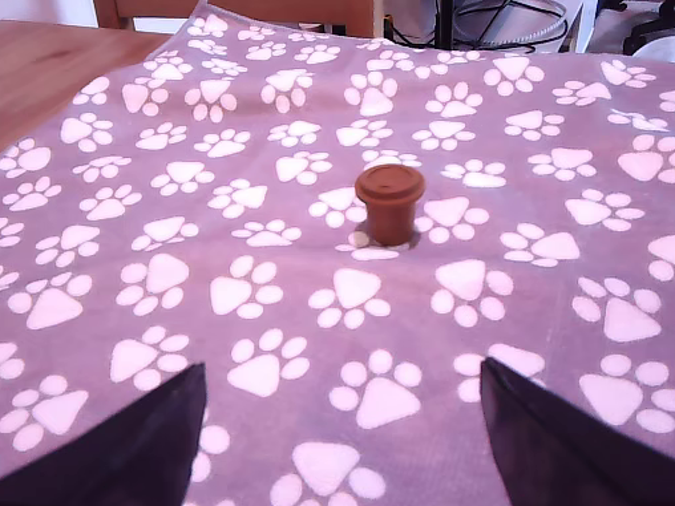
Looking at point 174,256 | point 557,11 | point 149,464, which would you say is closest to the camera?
point 149,464

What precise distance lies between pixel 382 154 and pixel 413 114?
2.07 inches

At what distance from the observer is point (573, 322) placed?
232mm

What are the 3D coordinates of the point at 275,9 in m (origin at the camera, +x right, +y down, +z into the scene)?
(-0.061, -0.240, 0.589)

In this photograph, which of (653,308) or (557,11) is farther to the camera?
(557,11)

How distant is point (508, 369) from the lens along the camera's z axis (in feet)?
0.41

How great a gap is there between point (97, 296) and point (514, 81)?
0.894ft

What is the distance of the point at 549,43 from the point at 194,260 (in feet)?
3.80

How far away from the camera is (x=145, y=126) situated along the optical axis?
1.265 ft

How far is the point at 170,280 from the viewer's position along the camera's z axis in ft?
0.88

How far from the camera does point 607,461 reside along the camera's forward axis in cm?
8.8

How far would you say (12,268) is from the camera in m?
0.29

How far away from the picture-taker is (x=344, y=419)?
0.21 metres

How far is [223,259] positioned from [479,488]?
0.469 feet

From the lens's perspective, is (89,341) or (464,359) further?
(89,341)

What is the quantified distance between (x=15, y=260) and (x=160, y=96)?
152mm

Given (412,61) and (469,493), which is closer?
(469,493)

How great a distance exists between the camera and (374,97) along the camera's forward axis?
1.246ft

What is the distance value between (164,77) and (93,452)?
14.17 inches

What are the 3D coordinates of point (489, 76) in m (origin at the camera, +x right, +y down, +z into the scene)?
(0.094, -0.110, 0.378)

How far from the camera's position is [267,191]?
31.9cm

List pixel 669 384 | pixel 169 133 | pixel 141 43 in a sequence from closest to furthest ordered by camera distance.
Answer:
pixel 669 384
pixel 169 133
pixel 141 43

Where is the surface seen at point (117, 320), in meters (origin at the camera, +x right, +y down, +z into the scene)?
(-0.093, 0.029, 0.253)
